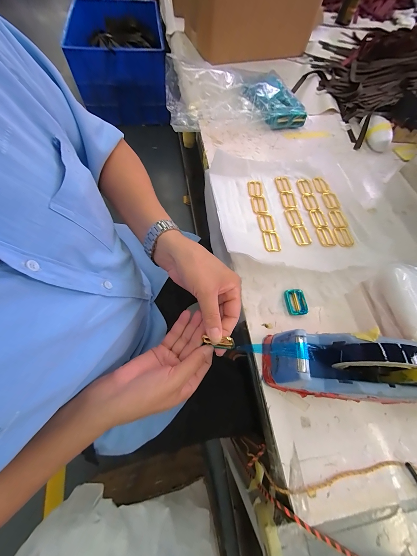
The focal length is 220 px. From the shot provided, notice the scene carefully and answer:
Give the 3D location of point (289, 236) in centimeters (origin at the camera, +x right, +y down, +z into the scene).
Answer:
(16.3, -8.2, 43.3)

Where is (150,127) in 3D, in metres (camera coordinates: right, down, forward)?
(-0.467, -1.212, 1.748)

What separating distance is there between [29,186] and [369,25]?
1579 mm

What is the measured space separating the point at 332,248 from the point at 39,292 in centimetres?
45.9

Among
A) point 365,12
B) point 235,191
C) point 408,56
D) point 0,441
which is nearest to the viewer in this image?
point 0,441

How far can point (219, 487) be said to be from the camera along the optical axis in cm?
79.7

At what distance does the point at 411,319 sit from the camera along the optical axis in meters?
0.31

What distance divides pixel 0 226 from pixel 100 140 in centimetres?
21.3

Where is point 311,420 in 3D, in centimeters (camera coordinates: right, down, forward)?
(14.1, 19.5, 29.6)

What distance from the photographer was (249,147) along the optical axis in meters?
0.55

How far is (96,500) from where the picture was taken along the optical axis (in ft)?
1.58

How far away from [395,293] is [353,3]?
1339 mm

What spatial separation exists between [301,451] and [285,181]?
1.642 ft

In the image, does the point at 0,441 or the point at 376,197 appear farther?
the point at 376,197

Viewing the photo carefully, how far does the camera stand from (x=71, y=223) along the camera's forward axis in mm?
224

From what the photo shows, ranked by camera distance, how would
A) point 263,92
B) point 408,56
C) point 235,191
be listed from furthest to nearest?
point 408,56
point 263,92
point 235,191

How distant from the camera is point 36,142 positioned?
204mm

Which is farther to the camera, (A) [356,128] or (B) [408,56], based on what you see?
(B) [408,56]

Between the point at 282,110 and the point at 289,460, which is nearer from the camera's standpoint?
the point at 289,460

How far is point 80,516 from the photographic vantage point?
0.48m

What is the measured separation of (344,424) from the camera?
0.30m

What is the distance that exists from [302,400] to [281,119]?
0.64 meters

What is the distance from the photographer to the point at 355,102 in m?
0.64
